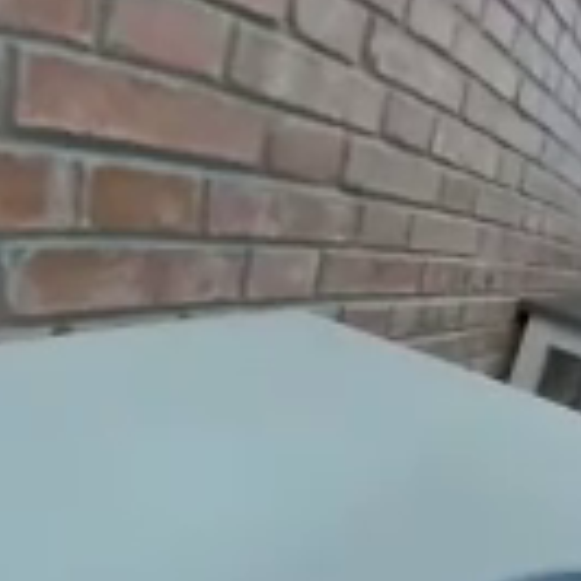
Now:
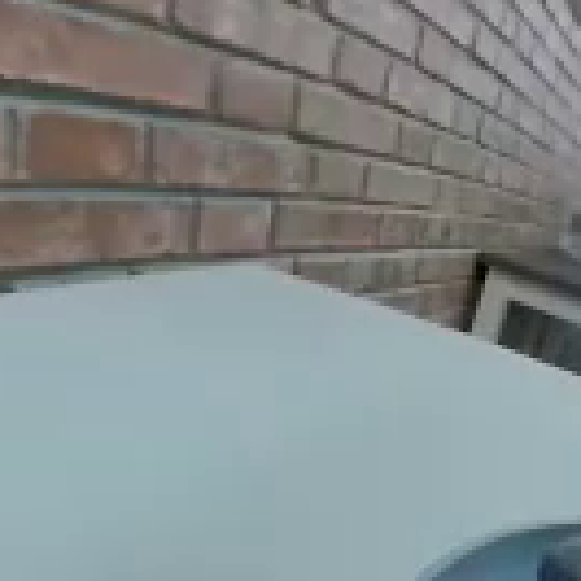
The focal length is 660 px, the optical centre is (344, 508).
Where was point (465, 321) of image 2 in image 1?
[504, 369]
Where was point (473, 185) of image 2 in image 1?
[516, 234]
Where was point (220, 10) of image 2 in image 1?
[274, 69]
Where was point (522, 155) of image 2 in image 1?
[564, 204]
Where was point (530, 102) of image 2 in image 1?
[573, 152]
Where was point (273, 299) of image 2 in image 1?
[317, 345]
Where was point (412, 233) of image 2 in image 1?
[455, 281]
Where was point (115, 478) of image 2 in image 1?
[166, 515]
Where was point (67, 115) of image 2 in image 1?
[129, 168]
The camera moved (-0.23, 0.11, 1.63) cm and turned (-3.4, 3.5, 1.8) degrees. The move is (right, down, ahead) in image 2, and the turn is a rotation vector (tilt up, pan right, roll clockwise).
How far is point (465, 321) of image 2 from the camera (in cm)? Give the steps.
In image 1: (504, 369)
Lens distortion: small
With the camera's turn undone = (504, 369) rotated by (3.4, -3.5, -1.8) degrees = (459, 325)
Parallax in x = 459 - 465 = -6 px, too small to triangulate
Depth by eye ≈ 134.9 cm
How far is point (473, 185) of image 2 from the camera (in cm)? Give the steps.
In image 1: (516, 234)
Lens distortion: too large to triangulate
Depth by eye ≈ 108.2 cm
